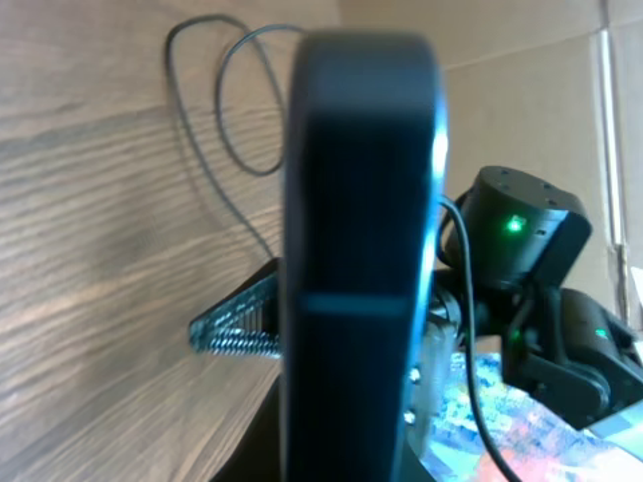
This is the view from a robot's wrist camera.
Input: From where this photo was taken, how far away is the phone @ (363,229)? [cm]
Output: 4.4 cm.
Input: quick q: the surface at (489,31) farther from cam than the surface at (340,283)?
Output: Yes.
Input: I'd like the distance from the camera to the surface at (462,186). [cm]
Output: 87.5 cm.
Input: Compute the depth of the surface at (19,93) in camera coordinates. [cm]
Output: 25.8 cm.
Input: What's the camera depth reading for the surface at (619,99)? [cm]
Output: 74.7 cm.
Input: From the camera's point of view, which is nearer: the surface at (227,268) or the surface at (248,317)?
Output: The surface at (248,317).
